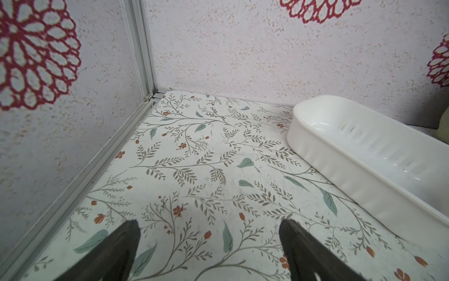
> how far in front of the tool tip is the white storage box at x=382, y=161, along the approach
181 mm
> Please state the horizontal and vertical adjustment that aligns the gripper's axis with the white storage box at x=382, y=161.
316 mm to the right / 79 mm down
